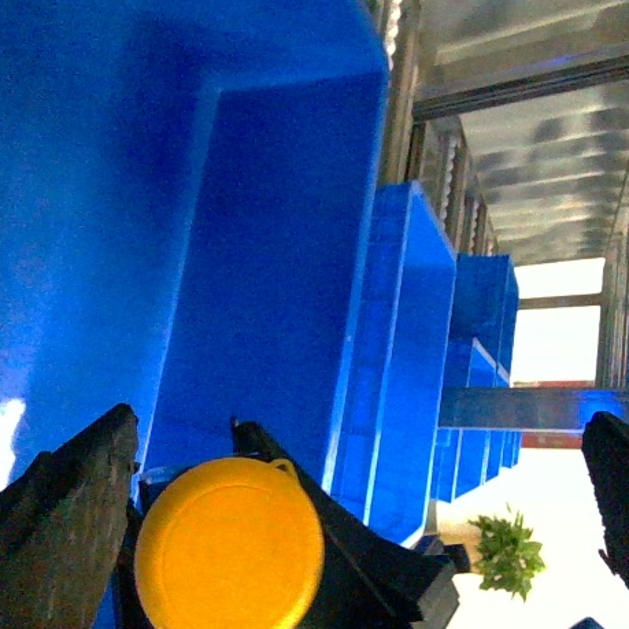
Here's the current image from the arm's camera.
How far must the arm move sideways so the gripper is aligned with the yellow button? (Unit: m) 0.024 m to the left
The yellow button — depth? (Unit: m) about 0.112 m
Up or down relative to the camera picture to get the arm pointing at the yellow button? down
